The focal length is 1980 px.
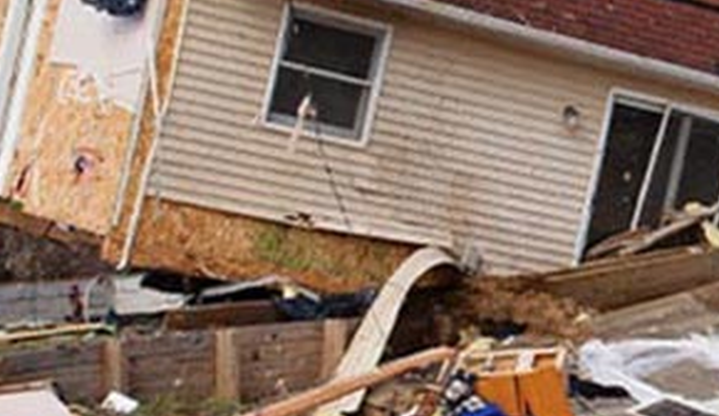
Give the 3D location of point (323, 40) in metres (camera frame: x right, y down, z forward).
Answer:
(-0.30, -1.39, 16.61)

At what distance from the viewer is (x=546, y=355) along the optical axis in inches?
545

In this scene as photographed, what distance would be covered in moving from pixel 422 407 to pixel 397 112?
412 cm

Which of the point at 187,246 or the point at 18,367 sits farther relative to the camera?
the point at 187,246

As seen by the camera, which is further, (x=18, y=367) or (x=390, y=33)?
(x=390, y=33)

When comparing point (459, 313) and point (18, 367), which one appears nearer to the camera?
point (18, 367)

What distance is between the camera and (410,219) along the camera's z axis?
55.3ft

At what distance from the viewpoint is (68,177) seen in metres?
16.9

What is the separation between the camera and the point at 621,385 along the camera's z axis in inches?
560

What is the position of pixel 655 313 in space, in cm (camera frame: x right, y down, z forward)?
(234, 83, 1556)

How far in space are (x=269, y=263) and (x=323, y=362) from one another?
1919 millimetres

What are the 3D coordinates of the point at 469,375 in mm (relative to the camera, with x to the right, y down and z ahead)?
(742, 1128, 13340)

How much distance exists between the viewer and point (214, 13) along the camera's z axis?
16.1 meters

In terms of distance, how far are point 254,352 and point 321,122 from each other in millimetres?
2912

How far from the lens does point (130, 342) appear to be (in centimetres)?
1398

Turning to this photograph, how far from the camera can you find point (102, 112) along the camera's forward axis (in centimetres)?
1667

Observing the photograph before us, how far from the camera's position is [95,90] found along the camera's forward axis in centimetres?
1685

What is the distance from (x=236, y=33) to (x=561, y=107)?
299 cm

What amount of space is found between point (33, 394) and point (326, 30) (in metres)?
6.30

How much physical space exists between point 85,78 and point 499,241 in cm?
378

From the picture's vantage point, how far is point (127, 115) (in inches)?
641
